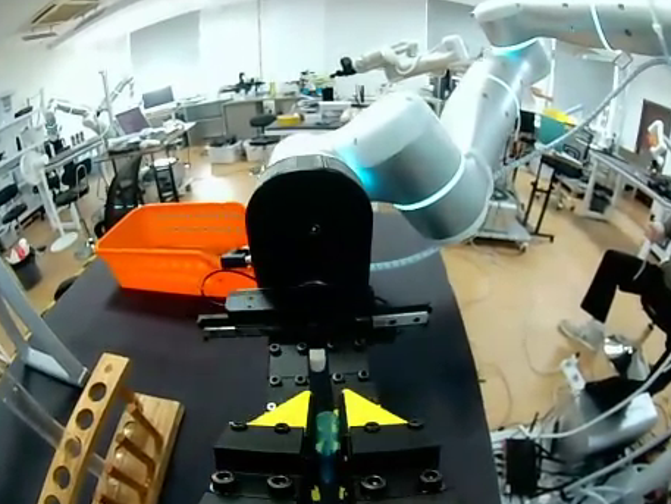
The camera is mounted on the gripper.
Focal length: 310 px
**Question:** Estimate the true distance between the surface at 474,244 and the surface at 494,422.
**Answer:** 1.33 m.

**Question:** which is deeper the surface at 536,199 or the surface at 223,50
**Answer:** The surface at 223,50.

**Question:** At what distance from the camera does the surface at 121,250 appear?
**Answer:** 0.38 m.

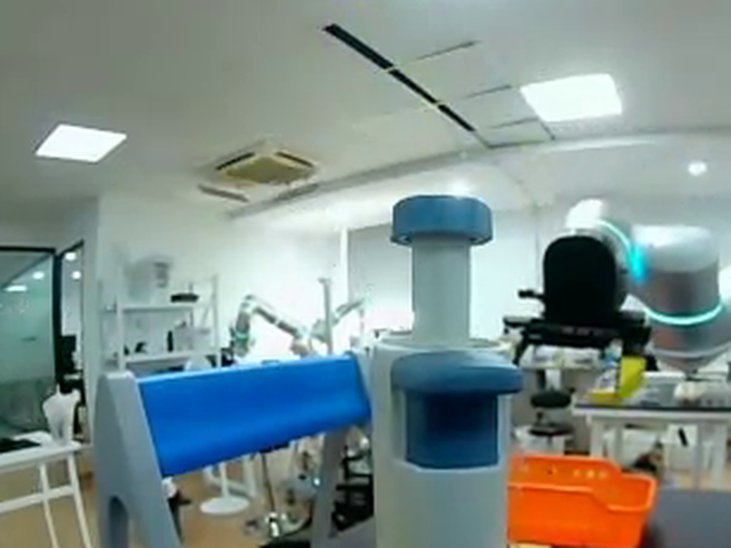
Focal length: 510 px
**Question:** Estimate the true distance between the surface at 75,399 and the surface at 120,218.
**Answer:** 3.62 m.

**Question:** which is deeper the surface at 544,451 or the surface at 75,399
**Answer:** The surface at 544,451.

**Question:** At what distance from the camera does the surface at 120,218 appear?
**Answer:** 4.69 m.

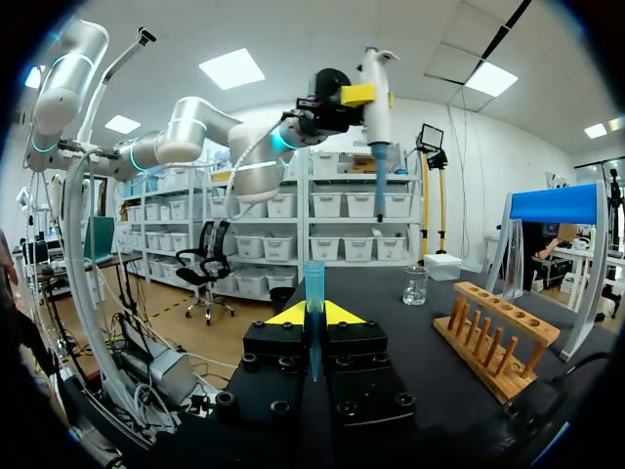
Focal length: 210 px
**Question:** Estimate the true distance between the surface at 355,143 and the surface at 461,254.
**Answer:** 2.00 m.

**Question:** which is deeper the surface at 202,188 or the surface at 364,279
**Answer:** The surface at 202,188.

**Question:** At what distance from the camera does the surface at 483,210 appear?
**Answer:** 2.17 m.

